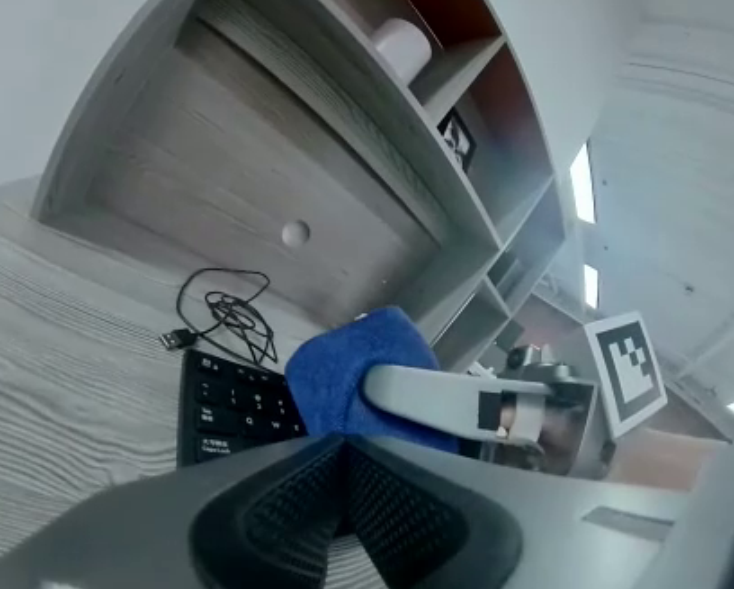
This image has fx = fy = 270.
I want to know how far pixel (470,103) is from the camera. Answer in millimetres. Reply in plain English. The depth at pixel (470,103) is 482 millimeters.
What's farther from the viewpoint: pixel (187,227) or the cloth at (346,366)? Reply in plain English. In this photo, of pixel (187,227) and the cloth at (346,366), the more distant one is pixel (187,227).
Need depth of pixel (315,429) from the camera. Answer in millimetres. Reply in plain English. Along the camera's viewing axis, pixel (315,429) is 138 millimeters out.
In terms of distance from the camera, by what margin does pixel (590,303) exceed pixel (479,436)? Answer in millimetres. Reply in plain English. The depth gap between pixel (479,436) and the farther pixel (590,303) is 3641 millimeters.
